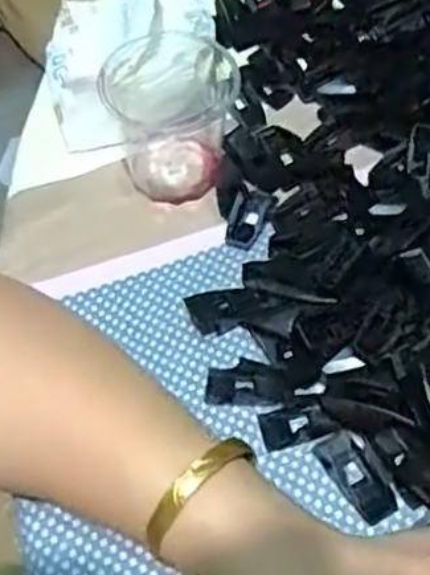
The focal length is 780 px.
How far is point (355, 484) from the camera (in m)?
0.33
